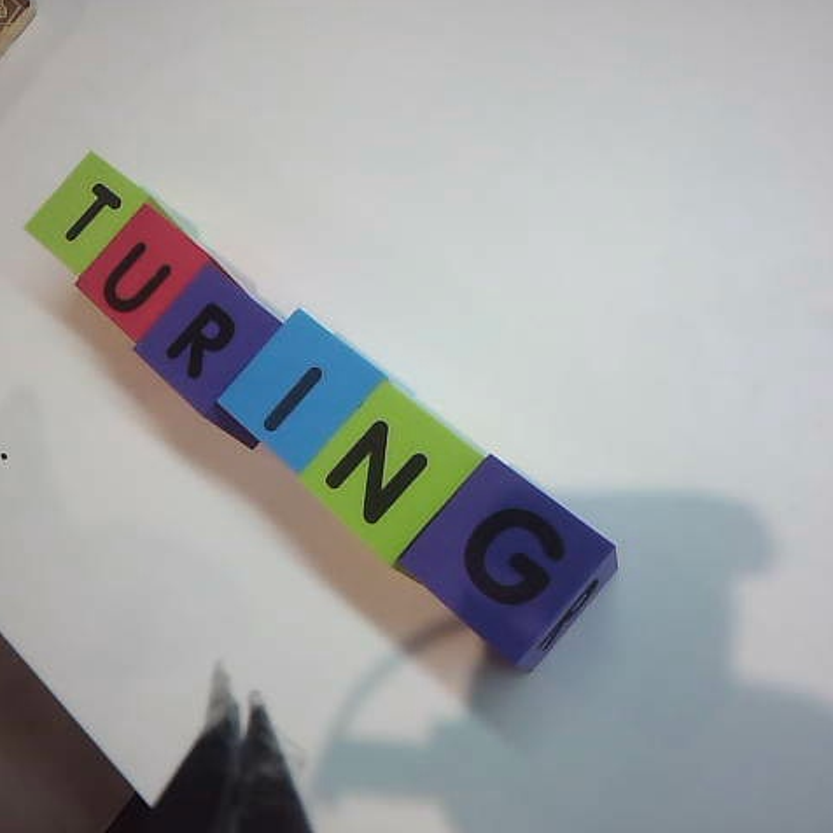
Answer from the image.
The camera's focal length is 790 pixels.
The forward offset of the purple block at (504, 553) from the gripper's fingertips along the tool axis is 13.8 centimetres.
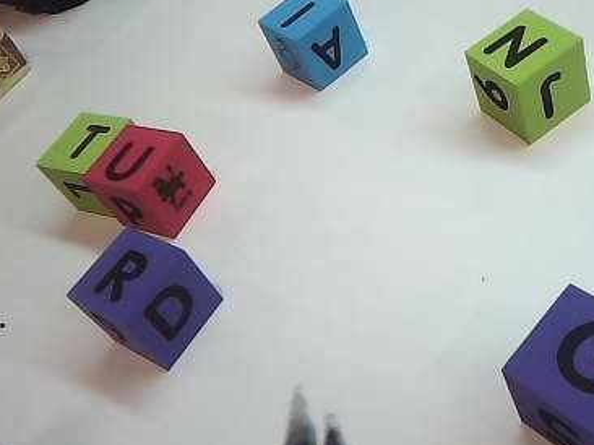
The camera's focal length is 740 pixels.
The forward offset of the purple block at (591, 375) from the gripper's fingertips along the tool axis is 14.5 centimetres.
